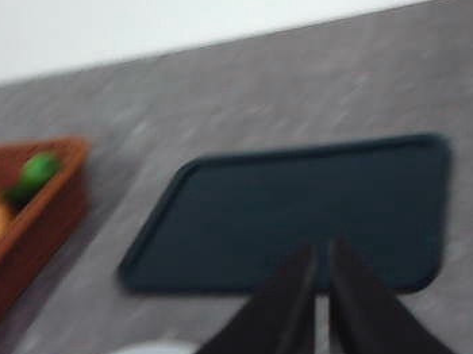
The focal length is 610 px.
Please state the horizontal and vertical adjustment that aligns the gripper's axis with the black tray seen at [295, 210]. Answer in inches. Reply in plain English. Move 0.8 in left and 7.2 in down.
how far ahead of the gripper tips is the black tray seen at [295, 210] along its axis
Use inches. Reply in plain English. Around 13.1 in to go.
